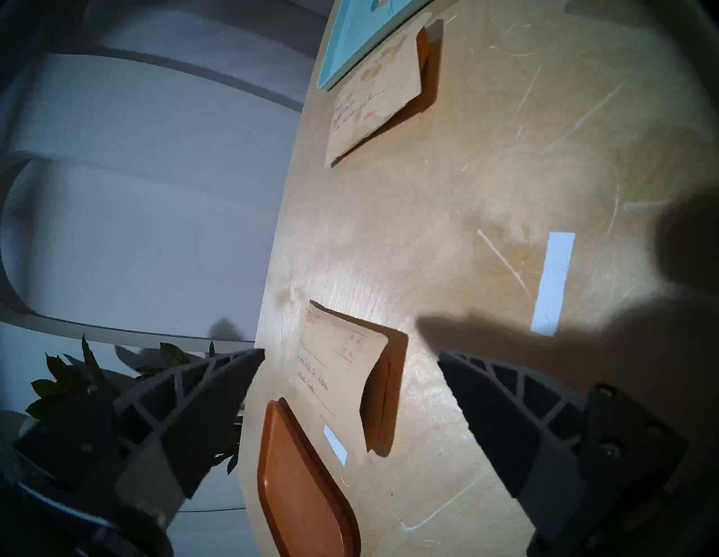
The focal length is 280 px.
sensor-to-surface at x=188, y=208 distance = 132.8cm
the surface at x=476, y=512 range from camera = 11.2cm
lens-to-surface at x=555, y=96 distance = 11.1cm
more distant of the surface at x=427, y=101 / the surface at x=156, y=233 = the surface at x=156, y=233
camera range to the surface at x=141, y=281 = 127.2cm
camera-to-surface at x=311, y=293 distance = 32.9cm
